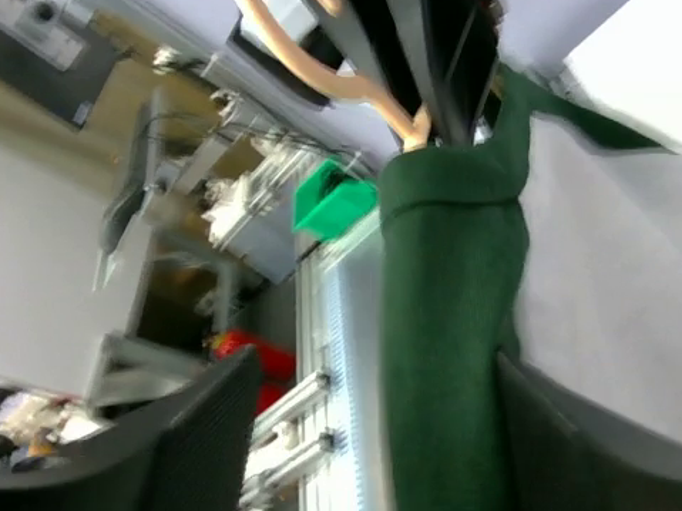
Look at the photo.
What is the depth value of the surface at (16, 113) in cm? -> 246.8
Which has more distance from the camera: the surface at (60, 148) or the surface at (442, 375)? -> surface at (60, 148)
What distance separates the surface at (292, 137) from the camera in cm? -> 89.1
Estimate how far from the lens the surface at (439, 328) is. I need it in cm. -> 13.5
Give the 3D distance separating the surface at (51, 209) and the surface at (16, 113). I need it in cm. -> 43.0
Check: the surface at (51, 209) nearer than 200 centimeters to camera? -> No
